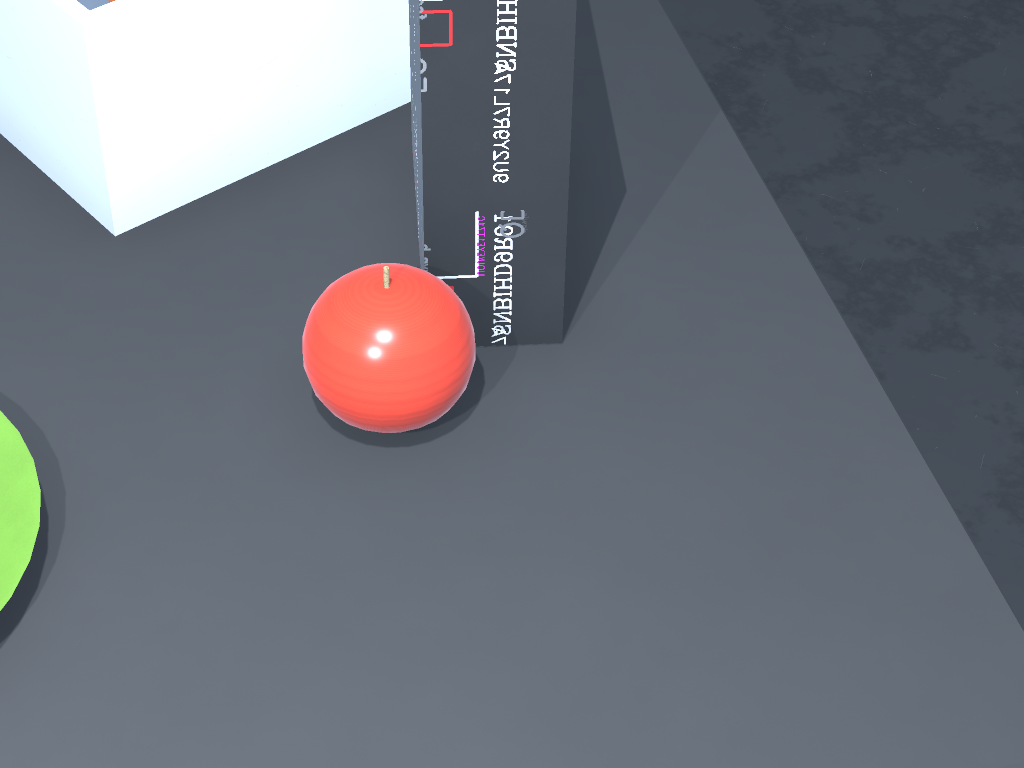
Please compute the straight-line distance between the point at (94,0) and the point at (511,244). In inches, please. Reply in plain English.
A straight line from the point at (94,0) to the point at (511,244) would be 14.9 in long.
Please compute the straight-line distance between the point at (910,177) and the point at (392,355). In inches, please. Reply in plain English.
A straight line from the point at (910,177) to the point at (392,355) would be 67.7 in long.
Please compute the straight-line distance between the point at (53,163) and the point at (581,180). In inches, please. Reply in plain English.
A straight line from the point at (53,163) to the point at (581,180) would be 10.5 in long.
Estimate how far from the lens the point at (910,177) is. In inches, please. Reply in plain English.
In camera coordinates, the point at (910,177) has a depth of 95.9 in.
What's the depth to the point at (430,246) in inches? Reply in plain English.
The range from the camera to the point at (430,246) is 34.2 in.
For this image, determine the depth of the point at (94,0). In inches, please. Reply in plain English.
The depth at the point at (94,0) is 44.2 in.
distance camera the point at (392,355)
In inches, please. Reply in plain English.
The camera's distance to the point at (392,355) comes out to 32.3 in.
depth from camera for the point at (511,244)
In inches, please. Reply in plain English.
The distance from the camera to the point at (511,244) is 34.3 in.
